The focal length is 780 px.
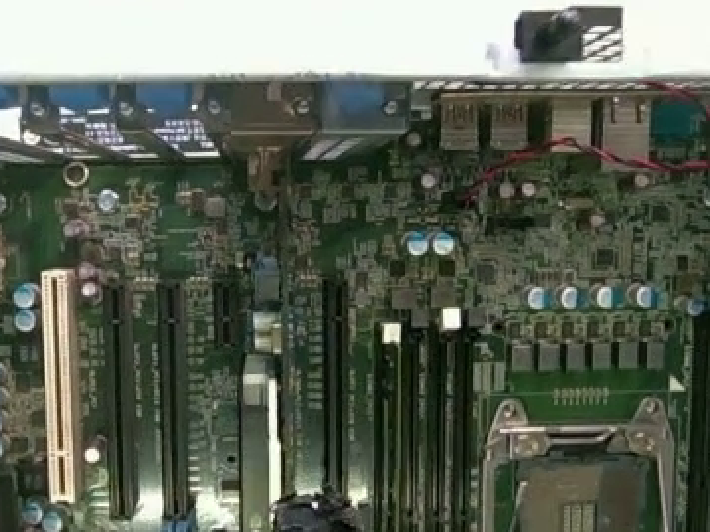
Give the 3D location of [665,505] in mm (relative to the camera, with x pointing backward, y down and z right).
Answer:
(-310, 93, 119)

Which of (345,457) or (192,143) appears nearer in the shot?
(192,143)

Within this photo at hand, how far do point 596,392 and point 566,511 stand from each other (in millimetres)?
48

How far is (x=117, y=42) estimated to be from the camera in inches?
5.37

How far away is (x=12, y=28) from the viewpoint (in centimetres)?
13.4

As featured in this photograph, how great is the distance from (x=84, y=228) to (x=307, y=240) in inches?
3.27

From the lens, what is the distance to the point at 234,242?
28.9 cm

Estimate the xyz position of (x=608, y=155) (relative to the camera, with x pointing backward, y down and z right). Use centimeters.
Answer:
(-27.3, -3.7, 8.5)

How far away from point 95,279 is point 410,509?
148 mm

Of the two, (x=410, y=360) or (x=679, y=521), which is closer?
(x=410, y=360)

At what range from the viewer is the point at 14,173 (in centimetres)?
27.6

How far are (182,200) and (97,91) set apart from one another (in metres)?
0.12

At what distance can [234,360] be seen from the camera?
0.956 feet

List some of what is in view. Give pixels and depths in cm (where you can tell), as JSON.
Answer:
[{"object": "CPU socket", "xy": [576, 519], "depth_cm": 31.1}, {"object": "gpu", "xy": [258, 457]}]

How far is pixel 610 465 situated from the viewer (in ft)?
1.02

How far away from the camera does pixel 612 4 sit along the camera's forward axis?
0.485 ft

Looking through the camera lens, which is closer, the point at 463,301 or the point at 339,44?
the point at 339,44

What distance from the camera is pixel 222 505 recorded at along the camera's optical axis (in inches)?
11.56
